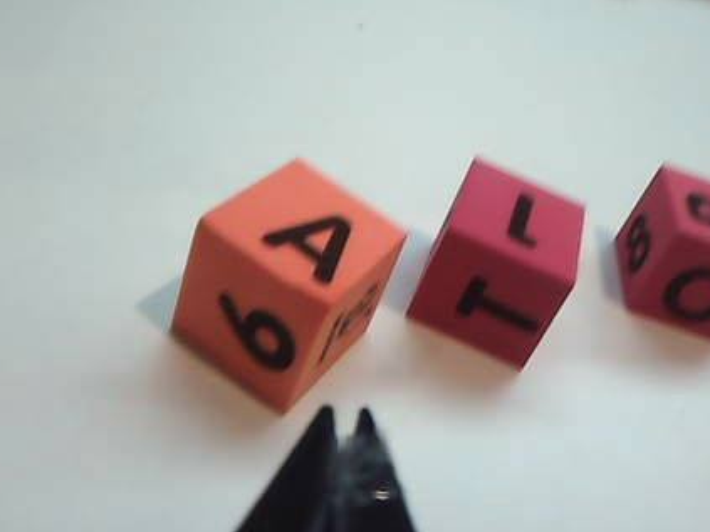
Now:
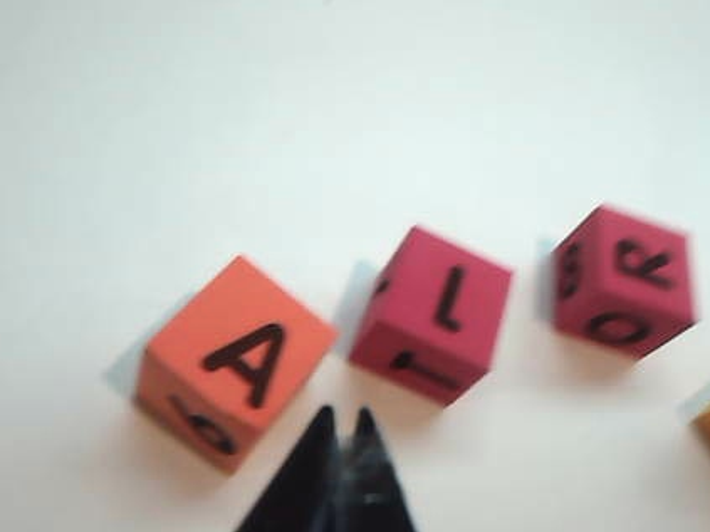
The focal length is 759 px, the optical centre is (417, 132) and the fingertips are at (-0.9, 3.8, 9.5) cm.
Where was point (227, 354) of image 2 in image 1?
[291, 234]
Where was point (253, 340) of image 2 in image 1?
[317, 226]
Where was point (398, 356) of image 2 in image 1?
[467, 289]
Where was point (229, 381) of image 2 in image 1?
[293, 258]
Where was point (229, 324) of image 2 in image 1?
[290, 210]
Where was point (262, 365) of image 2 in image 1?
[328, 250]
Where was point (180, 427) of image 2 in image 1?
[227, 346]
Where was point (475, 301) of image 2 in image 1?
[549, 224]
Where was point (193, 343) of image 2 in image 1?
[253, 220]
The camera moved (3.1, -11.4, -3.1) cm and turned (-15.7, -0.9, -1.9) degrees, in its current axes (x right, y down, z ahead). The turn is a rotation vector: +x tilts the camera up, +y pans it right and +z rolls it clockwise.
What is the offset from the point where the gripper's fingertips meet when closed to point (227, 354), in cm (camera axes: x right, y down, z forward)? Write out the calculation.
Same point in image 1: (291, 234)
Lens distortion: small
Without the rotation = (291, 234) rotated by (15.7, 0.9, 1.9) degrees = (303, 21)
Shift in y = 21 - 354 = -333 px
Pixels from centre = 21 - 132 = -111 px
Depth = (focal length × move down - pixels from centre × move ahead) / shift = (759 × (-11.4) - (-111) × (-3.1)) / (-333) = (-8652.6 - 344.1) / (-333) = -8996.7 / (-333) = 27.0 cm
Right of the camera = (x - centre x) × depth / focal length = (227 - 417) × 27.0 / 759 = -6.8 cm
Down from the camera = (y - centre y) × depth / focal length = (354 - 132) × 27.0 / 759 = 7.9 cm
Offset = (right, down, depth) - fingertips = (-6.8, 7.9, 27.0) - (-0.9, 3.8, 9.5) = (-5.9, 4.1, 17.5) cm
Between the fingers? no
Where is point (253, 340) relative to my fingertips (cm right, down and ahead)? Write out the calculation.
Same point in image 1: (317, 226)
Lens distortion: small
Without the rotation = (317, 226) rotated by (15.7, 0.9, 1.9) degrees = (329, 14)
Shift in y = 14 - 340 = -326 px
Pixels from centre = 14 - 132 = -118 px
Depth = (focal length × move down - pixels from centre × move ahead) / shift = (759 × (-11.4) - (-118) × (-3.1)) / (-326) = (-8652.6 - 365.8) / (-326) = -9018.4 / (-326) = 27.7 cm
Right of the camera = (x - centre x) × depth / focal length = (253 - 417) × 27.7 / 759 = -6.0 cm
Down from the camera = (y - centre y) × depth / focal length = (340 - 132) × 27.7 / 759 = 7.6 cm
Offset = (right, down, depth) - fingertips = (-6.0, 7.6, 27.7) - (-0.9, 3.8, 9.5) = (-5.1, 3.8, 18.2) cm
Between the fingers? no
